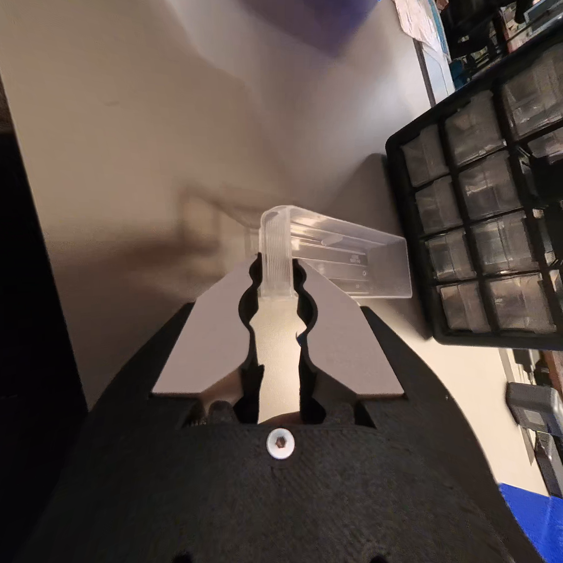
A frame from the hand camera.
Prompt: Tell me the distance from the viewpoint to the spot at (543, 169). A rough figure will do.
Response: 8 inches.

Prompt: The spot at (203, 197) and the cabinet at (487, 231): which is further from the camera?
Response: The cabinet at (487, 231).

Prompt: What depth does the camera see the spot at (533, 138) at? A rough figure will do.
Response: 8 inches.

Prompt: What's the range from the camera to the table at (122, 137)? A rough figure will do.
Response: 5 inches.

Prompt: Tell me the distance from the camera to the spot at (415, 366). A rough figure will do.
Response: 3 inches.

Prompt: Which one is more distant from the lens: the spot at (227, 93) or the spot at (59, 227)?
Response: The spot at (227, 93).

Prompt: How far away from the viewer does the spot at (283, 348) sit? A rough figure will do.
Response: 7 inches.

